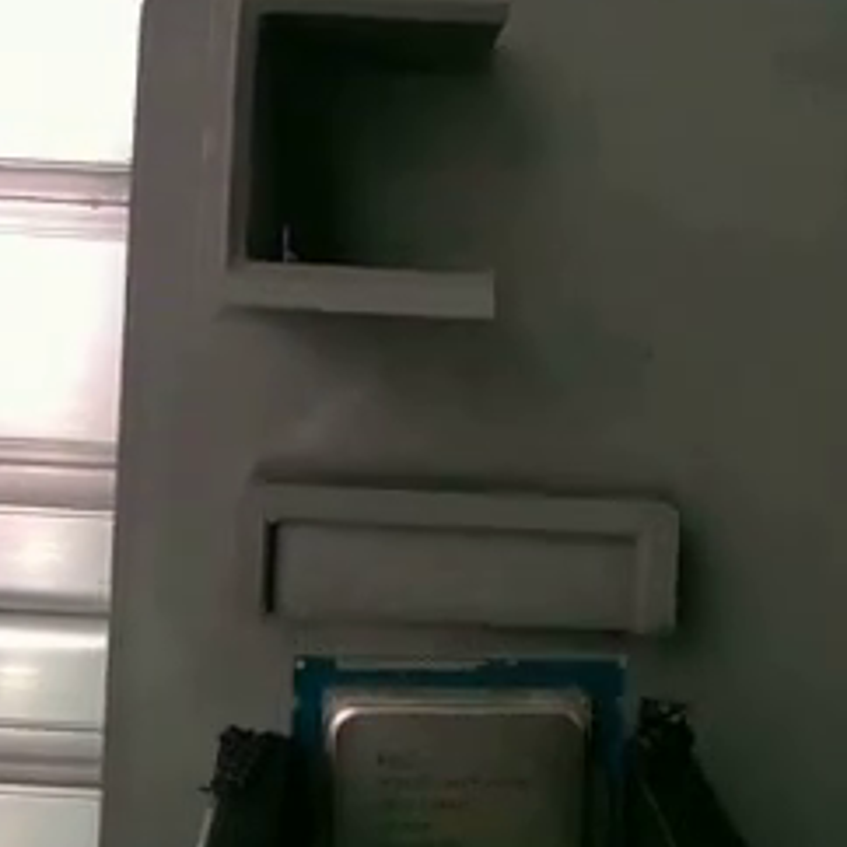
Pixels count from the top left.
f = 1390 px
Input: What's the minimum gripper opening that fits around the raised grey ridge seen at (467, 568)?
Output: Approximately 18 millimeters.
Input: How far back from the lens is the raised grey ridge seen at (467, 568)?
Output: Roughly 183 millimeters from the viewpoint.
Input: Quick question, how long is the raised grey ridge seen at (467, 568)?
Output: It's about 54 millimeters long.
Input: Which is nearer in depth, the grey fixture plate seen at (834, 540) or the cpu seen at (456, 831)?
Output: the cpu
